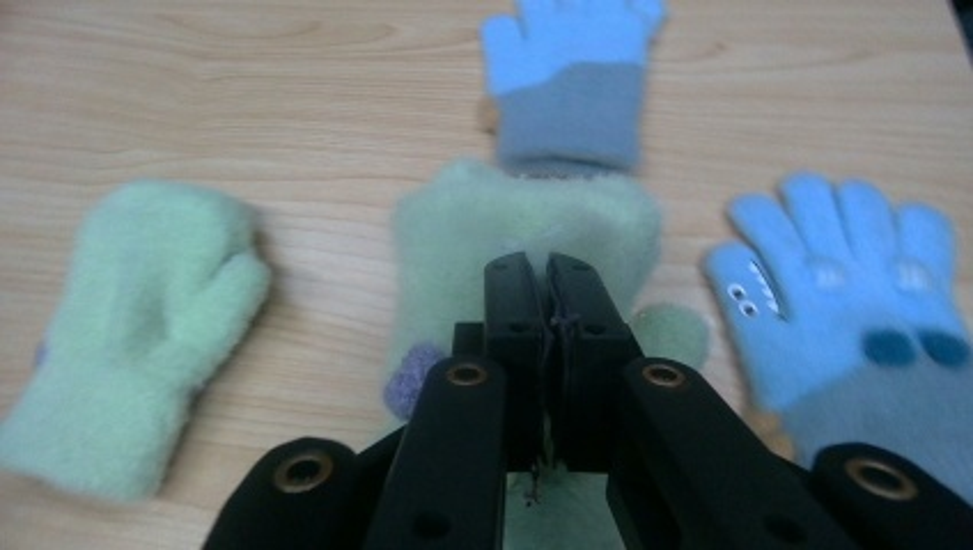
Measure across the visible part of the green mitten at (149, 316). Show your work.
Real size ~ 10.7 cm
Edge pixels: (79, 492), (202, 188)
Size in the image = sqrt((202 - 79)**2 + (492 - 188)**2) = 328 px
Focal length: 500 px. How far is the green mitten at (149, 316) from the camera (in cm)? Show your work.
Distance from the camera = focal length * real size / size in the image = 500 * 10.7 / 328 = 16.3 cm
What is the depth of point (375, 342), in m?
0.183
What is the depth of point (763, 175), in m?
0.205
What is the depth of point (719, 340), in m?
0.174
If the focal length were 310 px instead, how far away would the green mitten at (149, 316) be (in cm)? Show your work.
Distance from the camera = focal length * real size / size in the image = 310 * 10.7 / 328 = 10.1 cm
